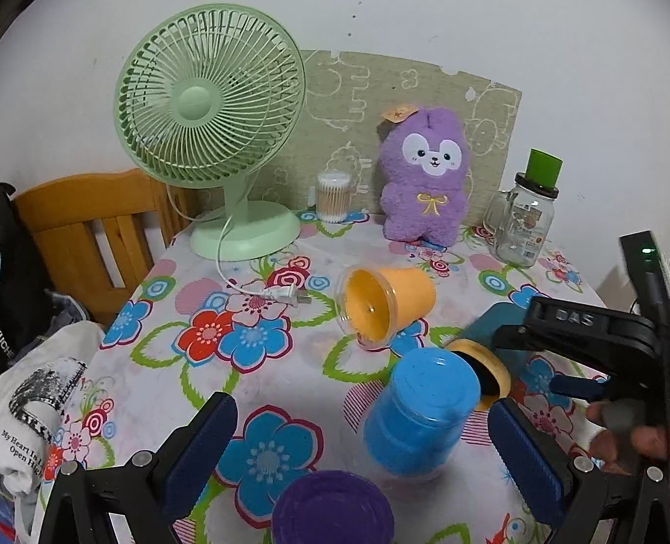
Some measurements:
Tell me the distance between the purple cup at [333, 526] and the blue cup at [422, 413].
2.9 inches.

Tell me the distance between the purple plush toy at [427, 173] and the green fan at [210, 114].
11.6 inches.

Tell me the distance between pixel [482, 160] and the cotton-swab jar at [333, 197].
10.9 inches.

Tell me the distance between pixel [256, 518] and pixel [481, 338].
8.6 inches.

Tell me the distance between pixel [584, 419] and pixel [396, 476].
8.1 inches.

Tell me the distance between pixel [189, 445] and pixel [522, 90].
24.3 inches.

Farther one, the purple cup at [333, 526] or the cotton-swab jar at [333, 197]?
The cotton-swab jar.

